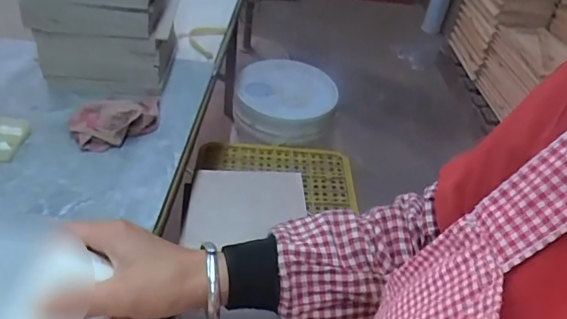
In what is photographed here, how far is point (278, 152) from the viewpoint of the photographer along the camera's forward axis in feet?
4.12

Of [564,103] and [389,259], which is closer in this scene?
[564,103]

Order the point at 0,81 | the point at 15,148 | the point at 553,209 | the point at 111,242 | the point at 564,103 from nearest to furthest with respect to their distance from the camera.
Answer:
the point at 553,209 < the point at 564,103 < the point at 111,242 < the point at 15,148 < the point at 0,81

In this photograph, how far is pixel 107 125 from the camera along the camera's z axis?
603 mm

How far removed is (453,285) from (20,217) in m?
0.47

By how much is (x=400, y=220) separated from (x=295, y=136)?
922 millimetres

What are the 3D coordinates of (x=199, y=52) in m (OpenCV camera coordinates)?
(-0.151, -0.193, 0.822)

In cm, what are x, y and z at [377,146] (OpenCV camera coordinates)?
(35.6, -5.1, 175.2)

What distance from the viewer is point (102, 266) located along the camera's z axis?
0.34 metres

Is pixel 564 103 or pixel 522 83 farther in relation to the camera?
pixel 522 83

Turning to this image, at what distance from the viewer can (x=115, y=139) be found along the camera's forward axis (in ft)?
1.99

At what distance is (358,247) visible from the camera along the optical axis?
14.67 inches

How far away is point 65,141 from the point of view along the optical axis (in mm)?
613

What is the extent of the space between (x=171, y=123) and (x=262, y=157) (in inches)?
23.20

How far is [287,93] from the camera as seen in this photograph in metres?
1.36

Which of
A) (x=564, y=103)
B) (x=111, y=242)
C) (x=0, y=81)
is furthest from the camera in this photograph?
(x=0, y=81)

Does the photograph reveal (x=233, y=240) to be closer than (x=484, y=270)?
No

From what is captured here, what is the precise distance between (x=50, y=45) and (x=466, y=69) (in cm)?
200.1

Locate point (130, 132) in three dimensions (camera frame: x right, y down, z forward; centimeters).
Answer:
(-21.0, -3.7, 62.4)

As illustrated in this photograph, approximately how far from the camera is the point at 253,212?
0.76m

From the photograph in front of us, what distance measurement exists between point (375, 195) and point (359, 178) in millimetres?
84

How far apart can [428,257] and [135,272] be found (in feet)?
0.67

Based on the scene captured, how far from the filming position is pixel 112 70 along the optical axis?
0.69 meters
